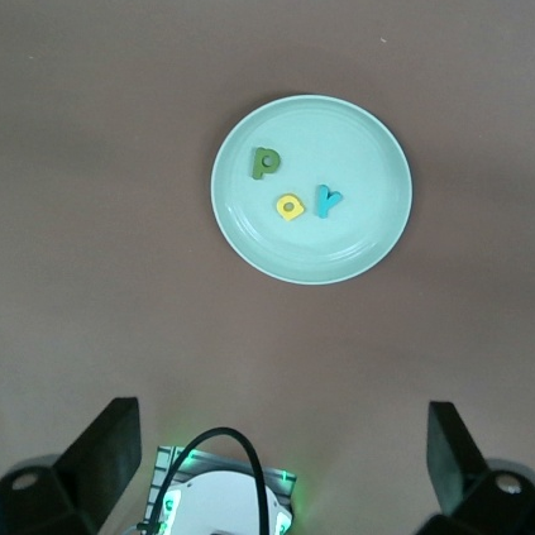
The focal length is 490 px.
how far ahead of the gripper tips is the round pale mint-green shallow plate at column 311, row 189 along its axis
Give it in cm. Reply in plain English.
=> To be level with the round pale mint-green shallow plate, the gripper must still advance 34.8 centimeters.
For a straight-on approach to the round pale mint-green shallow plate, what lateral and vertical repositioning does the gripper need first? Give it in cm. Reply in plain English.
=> The horizontal and vertical correction to target the round pale mint-green shallow plate is 0.5 centimeters right and 6.5 centimeters up.
